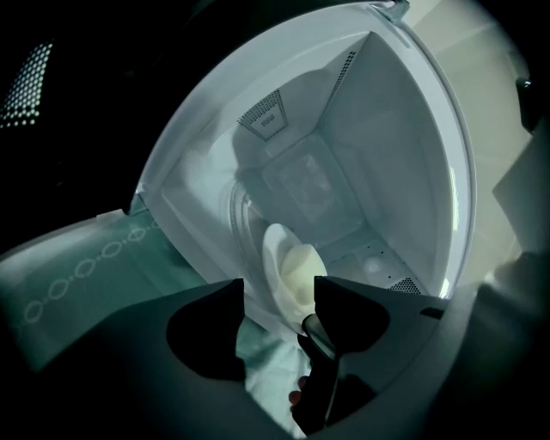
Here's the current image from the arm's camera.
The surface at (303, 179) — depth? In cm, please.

31.8 cm

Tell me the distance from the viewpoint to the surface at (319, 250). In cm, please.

36.9 cm

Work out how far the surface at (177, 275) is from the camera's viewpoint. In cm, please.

9.6 cm

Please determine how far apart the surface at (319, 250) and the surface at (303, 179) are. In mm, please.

210 mm

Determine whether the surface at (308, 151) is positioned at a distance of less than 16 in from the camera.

Yes

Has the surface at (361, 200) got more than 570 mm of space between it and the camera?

No

